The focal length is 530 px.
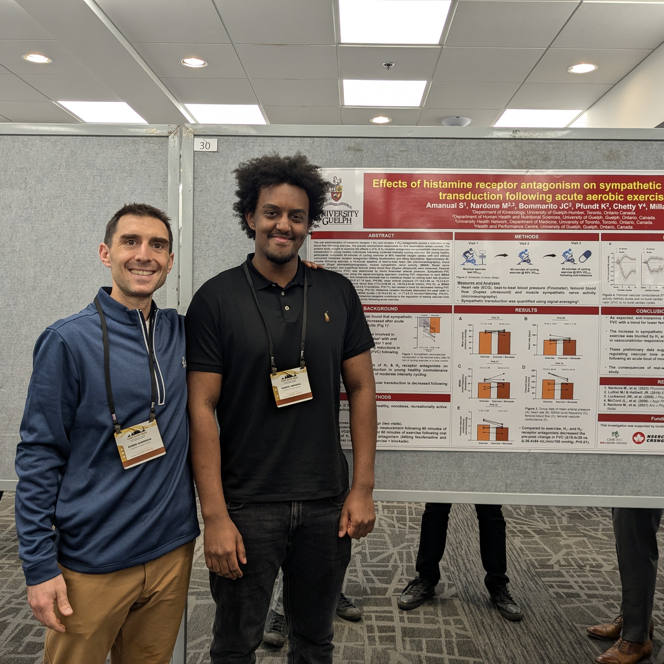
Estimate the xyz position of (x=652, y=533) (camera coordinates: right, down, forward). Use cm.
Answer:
(114, 72, 187)

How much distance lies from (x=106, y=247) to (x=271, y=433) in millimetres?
575

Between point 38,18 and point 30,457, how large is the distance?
150 inches

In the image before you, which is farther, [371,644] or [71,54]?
[71,54]

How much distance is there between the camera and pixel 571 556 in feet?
9.27

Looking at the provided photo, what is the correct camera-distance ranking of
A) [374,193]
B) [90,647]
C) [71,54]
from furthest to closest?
[71,54] → [374,193] → [90,647]

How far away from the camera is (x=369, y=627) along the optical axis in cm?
213

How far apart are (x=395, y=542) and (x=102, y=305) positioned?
7.72 feet

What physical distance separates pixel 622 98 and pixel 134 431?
5303 mm

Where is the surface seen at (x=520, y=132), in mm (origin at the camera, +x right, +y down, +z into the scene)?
(537, -569, 1501)

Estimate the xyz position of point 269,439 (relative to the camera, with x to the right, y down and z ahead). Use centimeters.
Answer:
(-15, 25, 124)

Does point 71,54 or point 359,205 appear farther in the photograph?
point 71,54

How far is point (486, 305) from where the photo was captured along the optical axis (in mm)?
1526

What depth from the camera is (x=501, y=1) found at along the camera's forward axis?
3.50 m

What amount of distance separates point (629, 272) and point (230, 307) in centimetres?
114

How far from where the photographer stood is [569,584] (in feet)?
8.24

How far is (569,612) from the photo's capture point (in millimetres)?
2264

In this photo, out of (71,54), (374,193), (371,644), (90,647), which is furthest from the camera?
(71,54)

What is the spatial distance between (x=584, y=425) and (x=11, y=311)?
5.59ft

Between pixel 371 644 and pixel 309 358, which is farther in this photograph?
pixel 371 644

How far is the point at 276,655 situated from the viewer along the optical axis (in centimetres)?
195

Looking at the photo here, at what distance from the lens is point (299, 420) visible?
4.10 feet

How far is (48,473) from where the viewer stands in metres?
1.06
